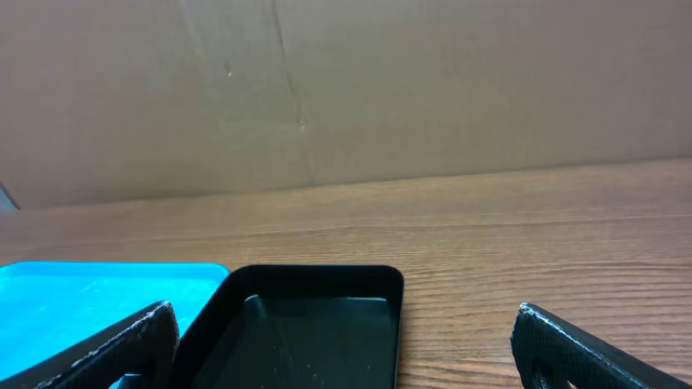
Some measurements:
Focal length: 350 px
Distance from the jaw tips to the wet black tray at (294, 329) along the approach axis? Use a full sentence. The fingertips would draw level with the wet black tray at (294, 329) after a forward move of 0.184 m.
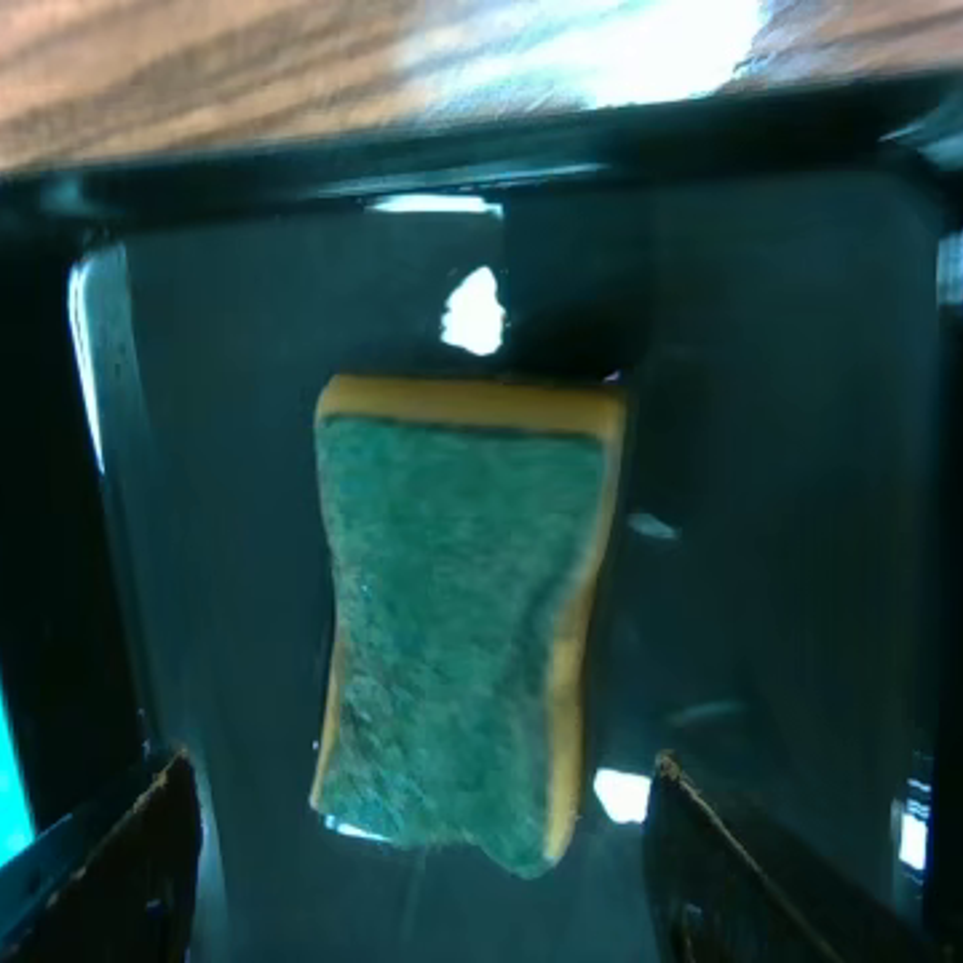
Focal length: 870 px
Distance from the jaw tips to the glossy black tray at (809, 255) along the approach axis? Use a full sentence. The fingertips would draw level with the glossy black tray at (809, 255) after a forward move of 0.089 m.
